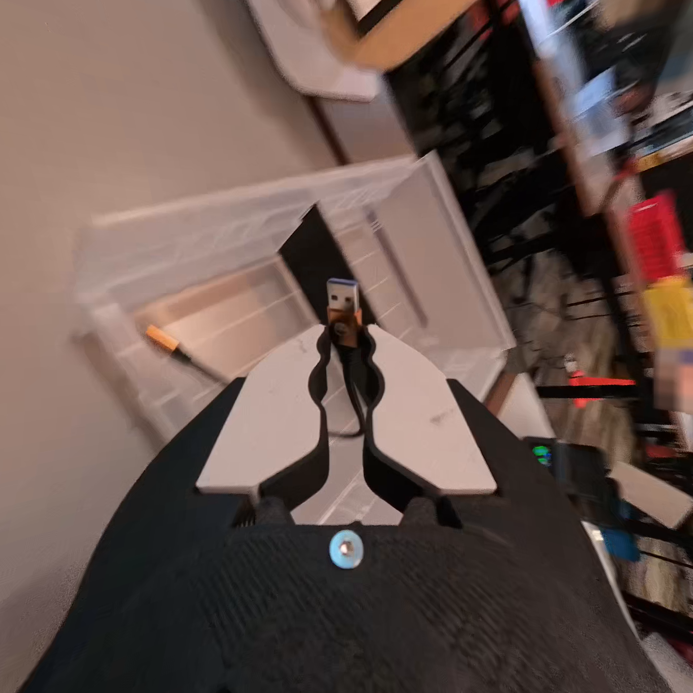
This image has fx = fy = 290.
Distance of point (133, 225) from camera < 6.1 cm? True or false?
false

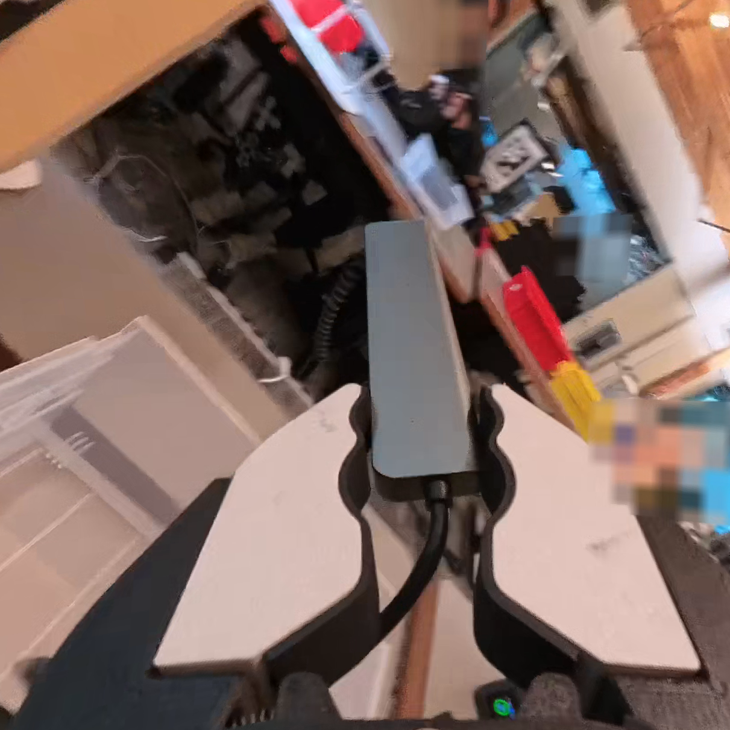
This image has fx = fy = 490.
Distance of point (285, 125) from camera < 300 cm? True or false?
true

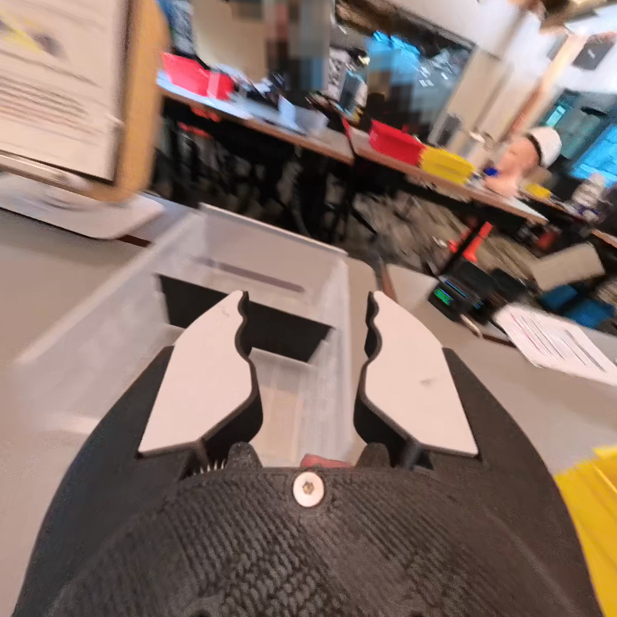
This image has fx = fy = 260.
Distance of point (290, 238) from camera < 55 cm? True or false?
true

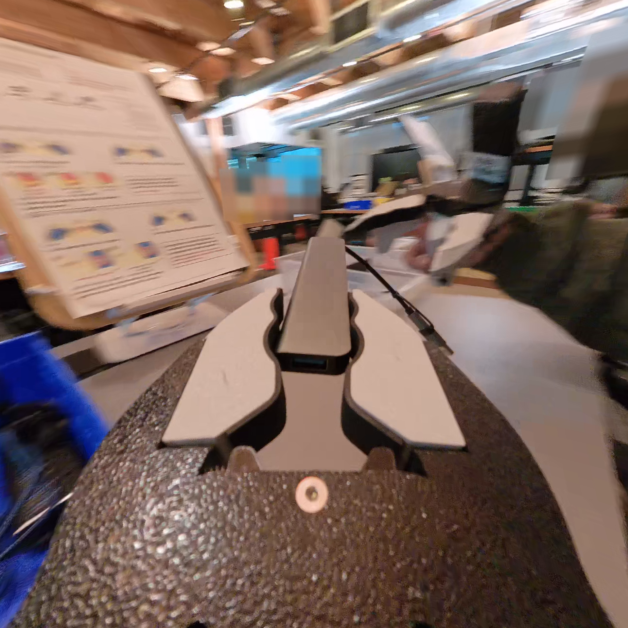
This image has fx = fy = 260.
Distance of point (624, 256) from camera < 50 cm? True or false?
true

